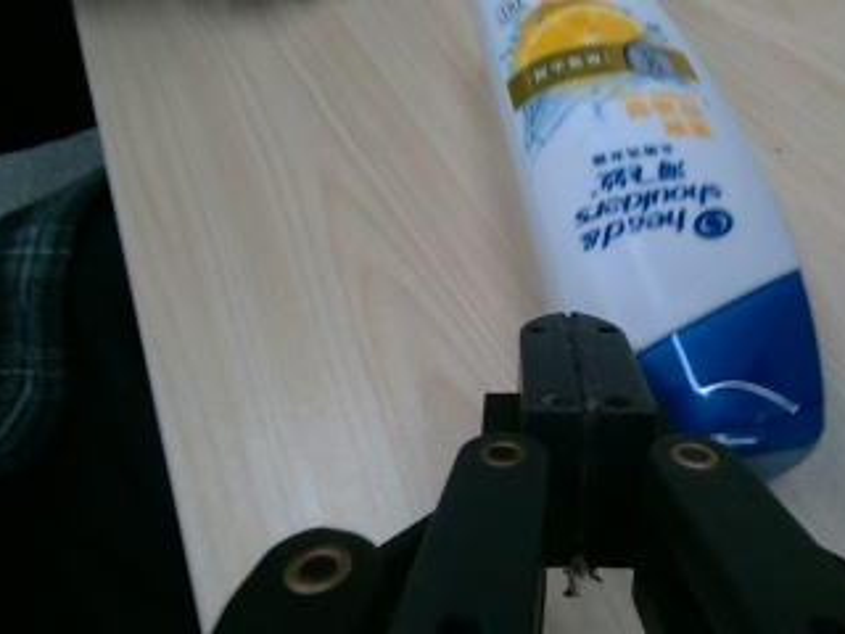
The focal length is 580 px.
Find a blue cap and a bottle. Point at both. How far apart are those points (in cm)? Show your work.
Blue cap: at (732, 371), depth ≈ 11.0 cm
Bottle: at (664, 244), depth ≈ 12.3 cm
Gap in the image plane ≈ 2.8 cm
Depth gap = 12.3 − 11.0 = 1.3 cm
Straight-line distance = √(gap in the image plane² + depth gap²) = √(2.8² + 1.3²) = 3.1 cm
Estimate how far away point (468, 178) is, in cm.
18.6
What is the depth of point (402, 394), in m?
0.151
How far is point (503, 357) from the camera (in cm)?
15.2
